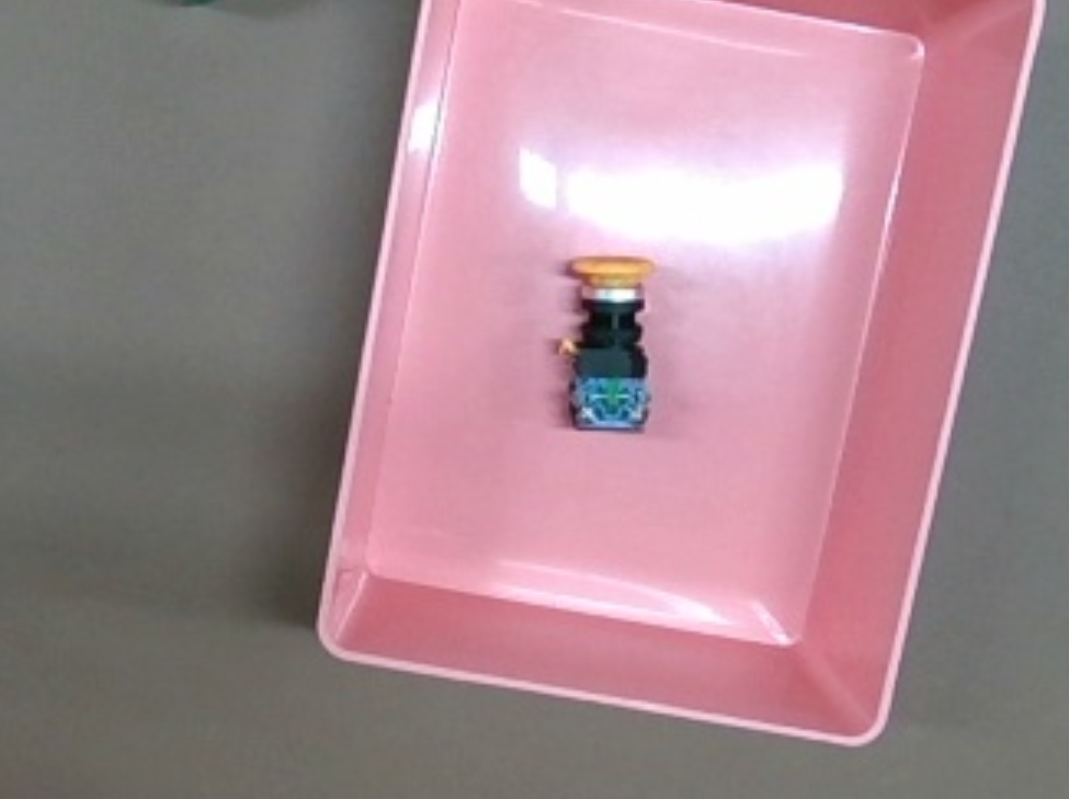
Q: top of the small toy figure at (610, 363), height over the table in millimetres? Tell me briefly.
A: It reaches 30 mm.
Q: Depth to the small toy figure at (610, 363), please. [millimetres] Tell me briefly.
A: Around 580 mm.
